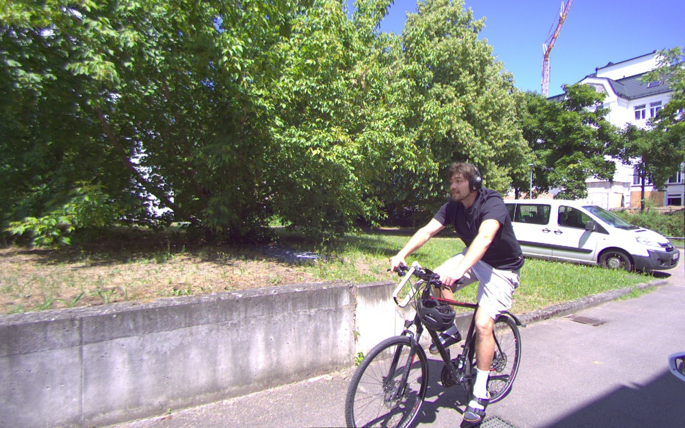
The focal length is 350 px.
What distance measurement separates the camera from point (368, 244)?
25.8ft

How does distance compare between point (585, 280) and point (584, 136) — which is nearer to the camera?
point (585, 280)

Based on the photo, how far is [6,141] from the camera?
622cm

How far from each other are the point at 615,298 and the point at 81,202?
8.43 metres

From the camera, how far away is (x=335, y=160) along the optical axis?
20.5ft

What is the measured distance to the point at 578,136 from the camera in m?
23.2

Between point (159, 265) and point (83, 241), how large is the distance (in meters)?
2.85

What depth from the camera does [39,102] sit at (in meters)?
5.36

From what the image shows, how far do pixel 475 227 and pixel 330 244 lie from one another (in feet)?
15.1

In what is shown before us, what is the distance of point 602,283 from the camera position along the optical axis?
6758 mm

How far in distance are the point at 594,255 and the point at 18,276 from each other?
1134 centimetres

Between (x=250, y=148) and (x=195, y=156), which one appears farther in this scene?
(x=250, y=148)

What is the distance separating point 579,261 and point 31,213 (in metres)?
11.1

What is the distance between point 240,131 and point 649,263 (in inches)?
378

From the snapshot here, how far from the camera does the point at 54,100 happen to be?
4128 mm

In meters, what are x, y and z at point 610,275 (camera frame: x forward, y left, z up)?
(7.42, -5.60, -1.19)

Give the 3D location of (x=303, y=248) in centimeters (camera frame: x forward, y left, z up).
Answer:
(593, 71, -52)

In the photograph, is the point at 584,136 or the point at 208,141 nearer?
the point at 208,141

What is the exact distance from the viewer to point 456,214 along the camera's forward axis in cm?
286

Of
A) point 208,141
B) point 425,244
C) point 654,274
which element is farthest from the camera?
point 654,274

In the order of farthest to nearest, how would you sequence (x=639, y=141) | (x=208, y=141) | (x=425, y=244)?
(x=639, y=141), (x=208, y=141), (x=425, y=244)

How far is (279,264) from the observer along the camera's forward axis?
4515 mm

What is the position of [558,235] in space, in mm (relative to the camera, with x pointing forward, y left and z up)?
(9809, -5964, -504)
